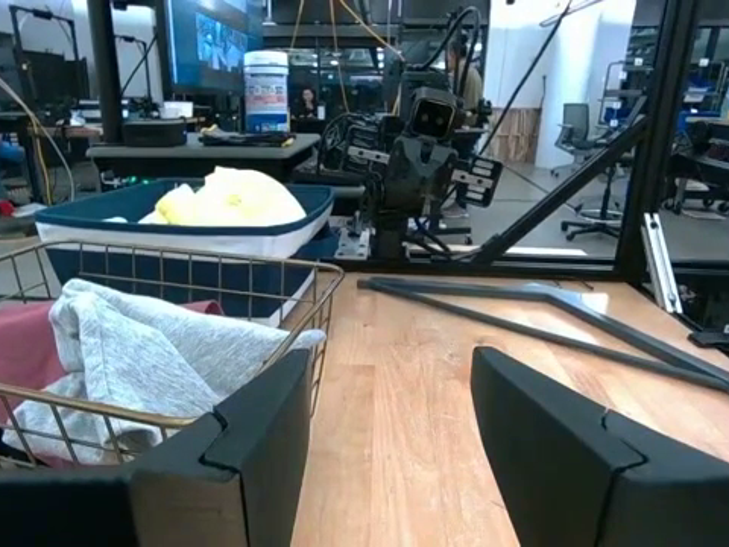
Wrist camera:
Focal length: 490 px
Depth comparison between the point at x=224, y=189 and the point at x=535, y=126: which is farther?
The point at x=535, y=126.

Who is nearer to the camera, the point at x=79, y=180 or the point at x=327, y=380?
The point at x=327, y=380.

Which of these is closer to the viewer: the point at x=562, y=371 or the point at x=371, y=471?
The point at x=371, y=471.

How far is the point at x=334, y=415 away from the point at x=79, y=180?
About 466.3 centimetres.

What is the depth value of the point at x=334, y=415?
About 40.6 centimetres.

